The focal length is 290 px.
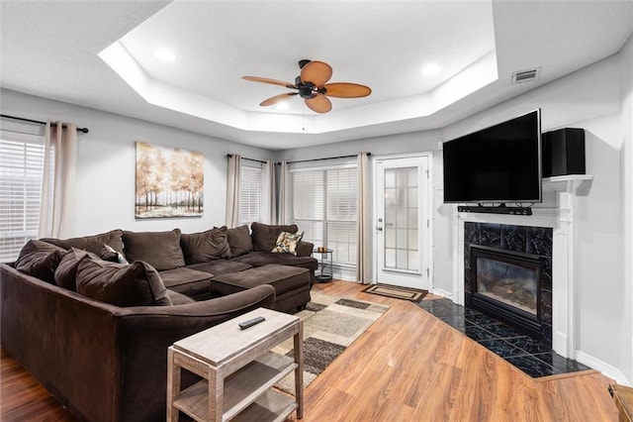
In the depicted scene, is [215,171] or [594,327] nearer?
[594,327]

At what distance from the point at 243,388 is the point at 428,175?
3985 millimetres

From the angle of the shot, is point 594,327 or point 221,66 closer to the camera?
point 594,327

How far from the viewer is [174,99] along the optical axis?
3.65m

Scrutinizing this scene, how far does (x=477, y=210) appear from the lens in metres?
3.48

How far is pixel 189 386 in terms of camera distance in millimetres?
1615

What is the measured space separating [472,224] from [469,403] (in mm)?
2364

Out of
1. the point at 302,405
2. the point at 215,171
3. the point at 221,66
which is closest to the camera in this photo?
the point at 302,405

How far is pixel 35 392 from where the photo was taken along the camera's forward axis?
202 centimetres

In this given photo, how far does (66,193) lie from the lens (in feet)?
10.7

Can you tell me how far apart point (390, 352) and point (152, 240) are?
9.84 ft

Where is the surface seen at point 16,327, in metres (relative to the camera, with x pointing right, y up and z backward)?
(-2.29, -0.88, -2.23)

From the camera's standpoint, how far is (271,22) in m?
2.37

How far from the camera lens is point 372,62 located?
10.0ft

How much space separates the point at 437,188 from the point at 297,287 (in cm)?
260

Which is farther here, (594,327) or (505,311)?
(505,311)

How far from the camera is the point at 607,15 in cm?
186

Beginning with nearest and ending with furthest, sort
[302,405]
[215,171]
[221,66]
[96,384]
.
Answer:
[96,384] → [302,405] → [221,66] → [215,171]

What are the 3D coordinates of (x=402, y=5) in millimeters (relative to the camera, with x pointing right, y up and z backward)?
(632, 1516, -2168)

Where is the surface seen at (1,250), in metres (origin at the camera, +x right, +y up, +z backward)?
(-3.19, -0.40, -2.97)

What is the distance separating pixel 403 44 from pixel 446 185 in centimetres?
194

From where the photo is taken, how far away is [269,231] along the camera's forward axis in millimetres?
5062

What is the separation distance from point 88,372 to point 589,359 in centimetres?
361
